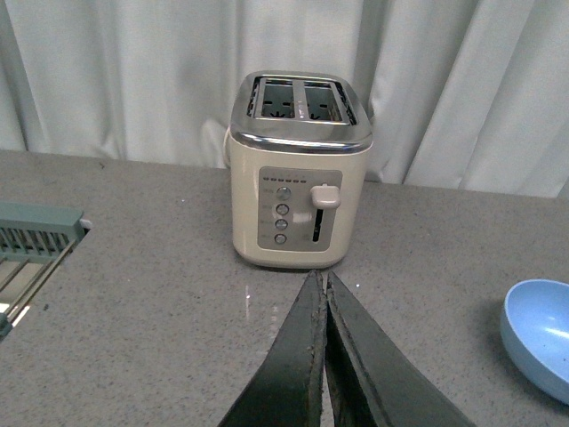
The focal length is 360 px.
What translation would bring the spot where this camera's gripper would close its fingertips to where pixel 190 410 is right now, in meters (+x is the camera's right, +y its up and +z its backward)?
(-0.091, -0.148, -0.204)

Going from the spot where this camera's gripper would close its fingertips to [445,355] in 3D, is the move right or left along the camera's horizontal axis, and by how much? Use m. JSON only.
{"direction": "right", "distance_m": 0.158}

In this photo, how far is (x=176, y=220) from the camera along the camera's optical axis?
529 mm

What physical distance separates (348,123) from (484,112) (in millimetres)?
301

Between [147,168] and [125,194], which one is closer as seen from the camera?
[125,194]

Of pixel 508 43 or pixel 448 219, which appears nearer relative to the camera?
pixel 508 43

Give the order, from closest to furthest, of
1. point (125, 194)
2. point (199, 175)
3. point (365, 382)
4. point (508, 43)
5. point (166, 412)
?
point (365, 382) → point (166, 412) → point (508, 43) → point (125, 194) → point (199, 175)

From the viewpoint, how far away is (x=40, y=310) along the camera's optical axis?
0.385 meters

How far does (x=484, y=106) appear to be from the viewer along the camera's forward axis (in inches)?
21.28

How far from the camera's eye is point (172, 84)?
1.856ft

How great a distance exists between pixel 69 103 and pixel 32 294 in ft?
1.115

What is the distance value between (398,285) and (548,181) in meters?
0.411

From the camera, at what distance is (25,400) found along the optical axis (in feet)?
1.005

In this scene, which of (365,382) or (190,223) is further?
(190,223)

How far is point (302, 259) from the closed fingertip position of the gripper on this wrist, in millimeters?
326

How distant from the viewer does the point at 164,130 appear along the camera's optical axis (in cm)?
63.2

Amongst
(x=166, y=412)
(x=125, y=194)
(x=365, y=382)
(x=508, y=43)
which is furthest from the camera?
(x=125, y=194)

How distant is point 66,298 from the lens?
39.9 centimetres

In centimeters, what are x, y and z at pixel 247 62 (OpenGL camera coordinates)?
(-5.8, 24.6, -55.8)

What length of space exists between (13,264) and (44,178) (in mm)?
163

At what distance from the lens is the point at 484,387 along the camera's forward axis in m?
0.342

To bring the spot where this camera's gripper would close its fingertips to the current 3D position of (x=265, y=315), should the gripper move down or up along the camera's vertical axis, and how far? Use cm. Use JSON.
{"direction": "down", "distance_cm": 8.9}

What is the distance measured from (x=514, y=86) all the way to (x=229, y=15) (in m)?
0.445

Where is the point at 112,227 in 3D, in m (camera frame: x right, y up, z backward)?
(-0.247, -0.012, -0.508)

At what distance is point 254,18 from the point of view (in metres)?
0.520

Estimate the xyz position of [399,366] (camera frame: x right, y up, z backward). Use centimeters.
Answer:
(2.1, -2.7, -6.5)

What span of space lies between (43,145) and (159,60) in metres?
0.308
